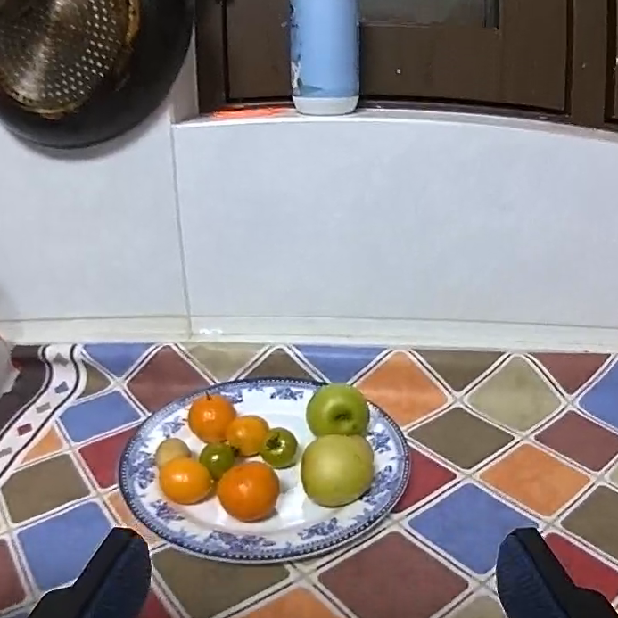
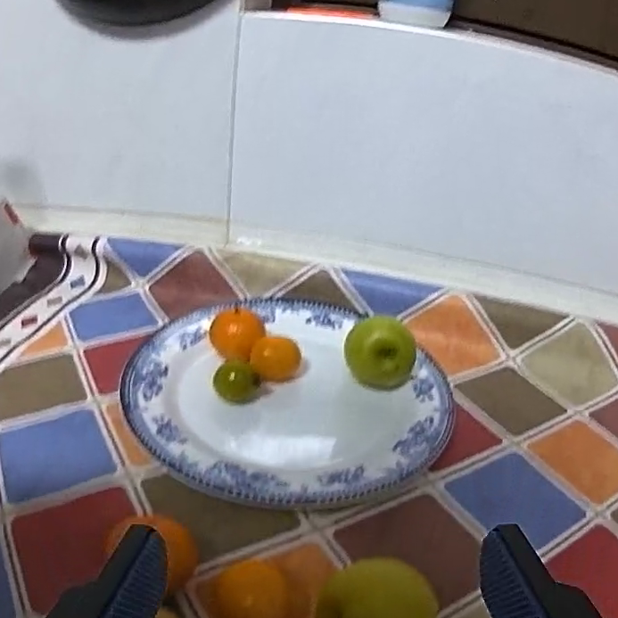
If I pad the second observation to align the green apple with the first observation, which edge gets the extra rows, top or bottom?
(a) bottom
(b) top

b

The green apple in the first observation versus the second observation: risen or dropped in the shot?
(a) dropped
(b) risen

a

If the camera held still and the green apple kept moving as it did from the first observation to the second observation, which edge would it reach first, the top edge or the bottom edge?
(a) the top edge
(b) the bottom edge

a

